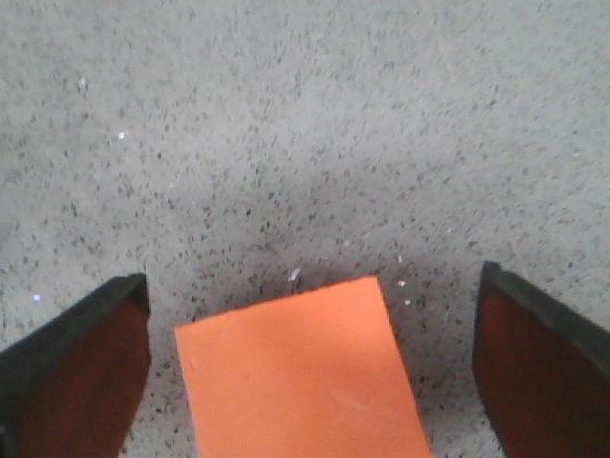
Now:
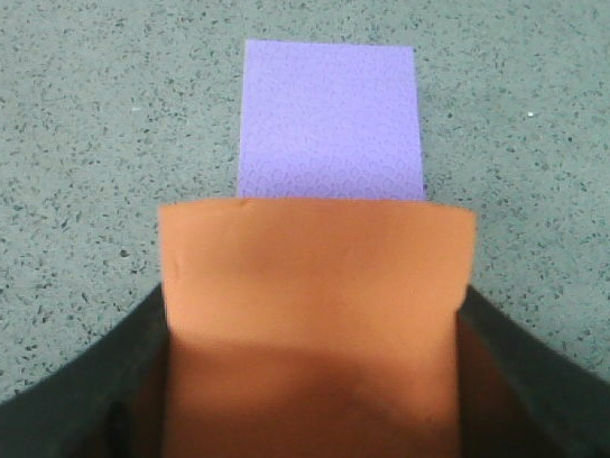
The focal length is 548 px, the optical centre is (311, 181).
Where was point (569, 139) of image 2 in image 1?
[158, 156]
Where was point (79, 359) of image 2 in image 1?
on the gripper
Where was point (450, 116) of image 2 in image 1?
[21, 155]
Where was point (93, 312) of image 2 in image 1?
out of view
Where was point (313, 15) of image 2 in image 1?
out of view
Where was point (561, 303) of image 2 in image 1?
hidden
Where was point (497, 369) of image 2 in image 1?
on the gripper
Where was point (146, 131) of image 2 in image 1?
out of view
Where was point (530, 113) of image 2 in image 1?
[116, 136]
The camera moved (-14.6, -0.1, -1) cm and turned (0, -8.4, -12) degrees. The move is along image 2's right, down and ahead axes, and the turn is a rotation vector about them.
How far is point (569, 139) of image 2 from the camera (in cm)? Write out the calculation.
Match in image 1: (158, 156)
Lens distortion: small
Corrected for the turn = (158, 156) rotated by (0, 8.4, 12) degrees = (249, 135)
Parallax in x = 249 - 569 = -320 px
Pixels from centre = 249 - 311 = -62 px
Depth = (focal length * move right - pixels from centre * move ahead) / parallax = (548 * (-14.6) - (-62) * (-1)) / (-320) = (-8000.8 - 62) / (-320) = -8062.8 / (-320) = 25.2 cm
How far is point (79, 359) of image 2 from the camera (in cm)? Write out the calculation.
Match in image 1: it moves with the camera, so can't triangulate
Depth by eye ≈ 8.2 cm
